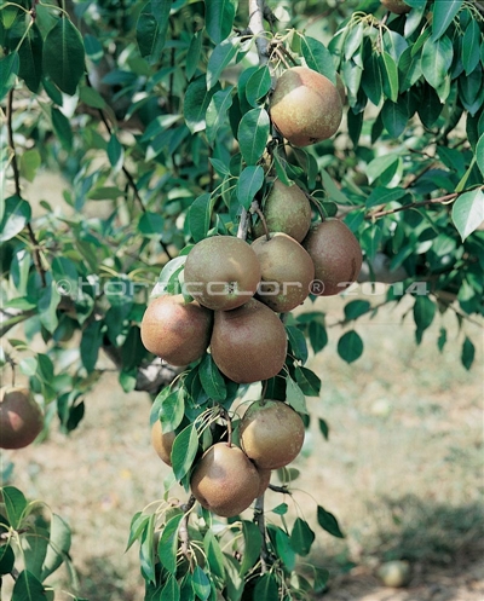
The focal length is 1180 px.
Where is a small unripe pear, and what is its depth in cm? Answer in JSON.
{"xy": [305, 107], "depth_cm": 104.9}
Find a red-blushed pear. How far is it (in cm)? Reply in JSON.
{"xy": [248, 342], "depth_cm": 101.5}
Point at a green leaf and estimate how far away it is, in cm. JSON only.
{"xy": [64, 56], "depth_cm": 119.0}
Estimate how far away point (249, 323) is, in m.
1.022
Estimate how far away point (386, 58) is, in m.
1.200
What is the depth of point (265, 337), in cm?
102.0
